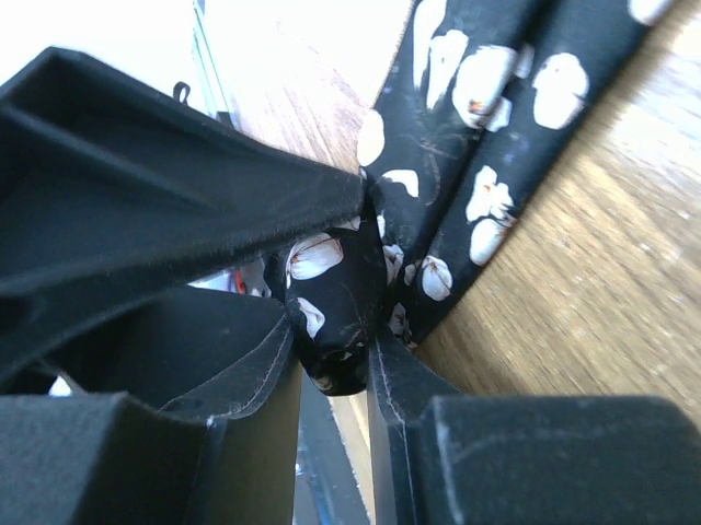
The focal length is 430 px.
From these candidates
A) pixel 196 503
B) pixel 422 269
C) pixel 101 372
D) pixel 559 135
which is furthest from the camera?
pixel 101 372

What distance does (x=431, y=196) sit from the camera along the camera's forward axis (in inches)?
4.10

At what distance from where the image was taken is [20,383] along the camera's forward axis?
125 millimetres

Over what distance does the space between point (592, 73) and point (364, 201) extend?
64 millimetres

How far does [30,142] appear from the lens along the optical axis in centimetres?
9.0

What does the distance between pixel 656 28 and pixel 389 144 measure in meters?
0.06

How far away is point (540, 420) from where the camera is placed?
3.3 centimetres

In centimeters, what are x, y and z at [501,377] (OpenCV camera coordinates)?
(3.6, 2.7, 10.3)

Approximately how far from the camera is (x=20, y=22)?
0.43 metres

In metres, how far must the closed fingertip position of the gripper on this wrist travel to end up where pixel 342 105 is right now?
0.08

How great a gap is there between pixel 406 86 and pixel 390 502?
0.09 meters

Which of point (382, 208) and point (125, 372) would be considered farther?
point (125, 372)

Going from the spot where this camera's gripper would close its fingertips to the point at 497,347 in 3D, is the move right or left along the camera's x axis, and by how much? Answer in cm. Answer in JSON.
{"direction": "right", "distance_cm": 4.1}

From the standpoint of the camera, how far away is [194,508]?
55mm

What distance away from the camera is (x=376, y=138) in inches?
4.72

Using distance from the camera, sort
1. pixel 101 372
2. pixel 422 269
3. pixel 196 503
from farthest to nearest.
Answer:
pixel 101 372
pixel 422 269
pixel 196 503

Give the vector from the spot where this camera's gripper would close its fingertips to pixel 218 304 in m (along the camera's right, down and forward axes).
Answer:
(-0.047, -0.004, 0.021)

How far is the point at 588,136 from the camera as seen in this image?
0.08 meters

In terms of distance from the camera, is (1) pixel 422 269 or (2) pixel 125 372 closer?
(1) pixel 422 269

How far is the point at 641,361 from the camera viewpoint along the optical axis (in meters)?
0.07

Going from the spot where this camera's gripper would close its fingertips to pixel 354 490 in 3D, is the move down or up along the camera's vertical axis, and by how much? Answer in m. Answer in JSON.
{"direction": "down", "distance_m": 0.082}

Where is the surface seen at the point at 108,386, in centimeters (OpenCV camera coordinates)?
(-8.5, 4.2, 14.8)

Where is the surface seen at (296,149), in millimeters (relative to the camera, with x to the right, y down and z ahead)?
(-29, -59, 219)

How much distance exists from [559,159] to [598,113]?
0.035 ft

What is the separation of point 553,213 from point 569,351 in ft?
0.09

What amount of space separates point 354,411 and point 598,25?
159 mm

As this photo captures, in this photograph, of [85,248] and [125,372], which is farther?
[125,372]
